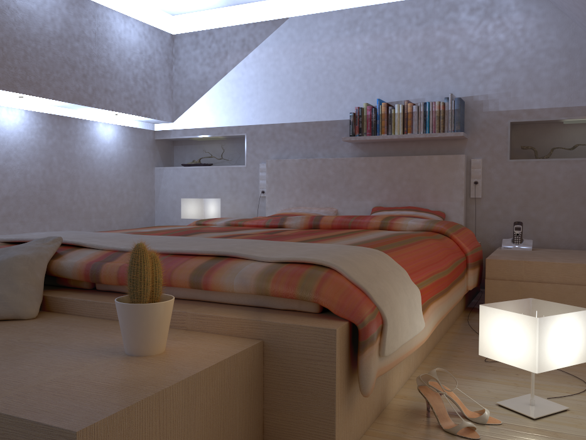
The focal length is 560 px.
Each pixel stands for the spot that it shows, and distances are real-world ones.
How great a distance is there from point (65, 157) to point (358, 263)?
3429 millimetres

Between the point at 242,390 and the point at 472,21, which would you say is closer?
the point at 242,390

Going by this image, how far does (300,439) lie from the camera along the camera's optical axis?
146 cm

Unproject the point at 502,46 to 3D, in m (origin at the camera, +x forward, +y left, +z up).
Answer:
(4.03, -1.51, 1.25)

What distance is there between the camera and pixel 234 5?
4.96 metres

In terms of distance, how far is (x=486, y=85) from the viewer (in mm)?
4084

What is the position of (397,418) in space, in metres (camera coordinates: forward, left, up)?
(1.74, -0.33, -0.62)

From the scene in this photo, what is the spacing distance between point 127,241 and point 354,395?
1106 millimetres

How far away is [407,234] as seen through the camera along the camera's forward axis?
2.84 m

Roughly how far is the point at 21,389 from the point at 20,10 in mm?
3448

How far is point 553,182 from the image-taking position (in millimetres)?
3919

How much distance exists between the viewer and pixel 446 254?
8.81 feet

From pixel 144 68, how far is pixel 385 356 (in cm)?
408

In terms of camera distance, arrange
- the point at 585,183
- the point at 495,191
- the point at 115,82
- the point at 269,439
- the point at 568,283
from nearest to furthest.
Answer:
the point at 269,439 < the point at 568,283 < the point at 585,183 < the point at 495,191 < the point at 115,82

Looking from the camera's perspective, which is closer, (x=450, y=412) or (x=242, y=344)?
(x=242, y=344)

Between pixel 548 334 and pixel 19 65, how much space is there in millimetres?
3639

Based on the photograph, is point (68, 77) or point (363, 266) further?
point (68, 77)

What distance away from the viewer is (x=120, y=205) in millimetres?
5006

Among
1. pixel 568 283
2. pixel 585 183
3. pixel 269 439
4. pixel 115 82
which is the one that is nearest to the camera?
pixel 269 439

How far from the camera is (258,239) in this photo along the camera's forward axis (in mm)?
2453

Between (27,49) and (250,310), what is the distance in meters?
3.15

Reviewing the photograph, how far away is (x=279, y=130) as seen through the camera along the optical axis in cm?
482

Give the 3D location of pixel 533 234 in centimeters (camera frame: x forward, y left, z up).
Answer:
(399, -172, -11)
